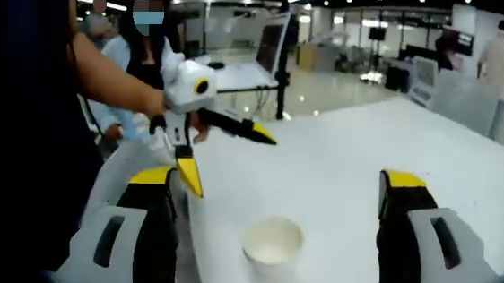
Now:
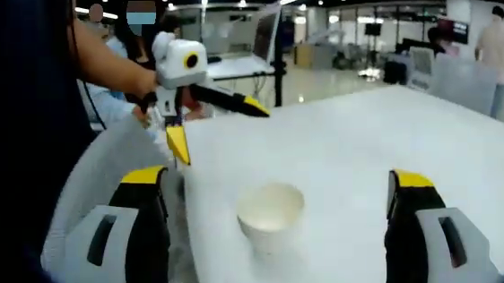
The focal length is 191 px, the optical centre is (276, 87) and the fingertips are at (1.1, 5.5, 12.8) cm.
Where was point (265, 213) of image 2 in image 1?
[268, 246]
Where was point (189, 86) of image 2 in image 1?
[198, 110]
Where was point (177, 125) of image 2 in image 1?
[188, 157]
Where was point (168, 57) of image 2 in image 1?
[178, 82]
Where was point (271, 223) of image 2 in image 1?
[273, 255]
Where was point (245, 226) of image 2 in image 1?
[249, 257]
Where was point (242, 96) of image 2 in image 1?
[251, 122]
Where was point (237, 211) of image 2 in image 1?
[243, 244]
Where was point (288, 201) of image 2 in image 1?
[288, 239]
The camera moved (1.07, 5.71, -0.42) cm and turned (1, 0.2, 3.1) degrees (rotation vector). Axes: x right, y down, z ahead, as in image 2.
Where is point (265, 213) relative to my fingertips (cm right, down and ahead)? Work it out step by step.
In image 1: (268, 246)
Lens distortion: too large to triangulate
Estimated depth ~ 15.5 cm
Right of the camera ~ -1.0 cm
Down from the camera ~ 12.2 cm
Offset = (right, down, depth) - fingertips = (-1.0, 12.2, 15.5) - (1.1, 5.5, 12.8) = (-2.1, 6.7, 2.7) cm
Between the fingers? no
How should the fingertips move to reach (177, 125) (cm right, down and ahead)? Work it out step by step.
In image 1: (188, 157)
Lens distortion: too large to triangulate
Estimated depth ~ 20.0 cm
Right of the camera ~ -11.7 cm
Down from the camera ~ 4.5 cm
Offset = (right, down, depth) - fingertips = (-11.7, 4.5, 20.0) - (1.1, 5.5, 12.8) = (-12.8, -1.0, 7.2) cm
Between the fingers? no
